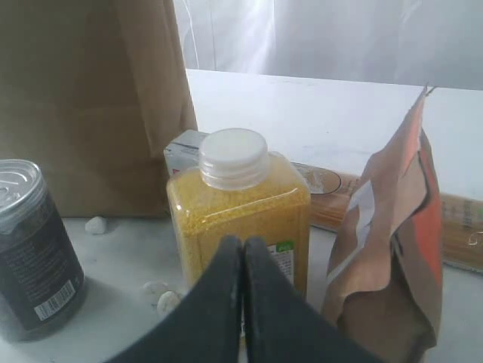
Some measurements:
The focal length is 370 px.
Q: Were the pouch exchanged with an item placed at the very middle of the picture, in which direction, right or left, would the pouch be carried?
A. left B. right
A: A.
Q: If the image gets a direction arrow showing which way the pouch must move to reach the gripper, does it point left or right?
A. left B. right
A: A.
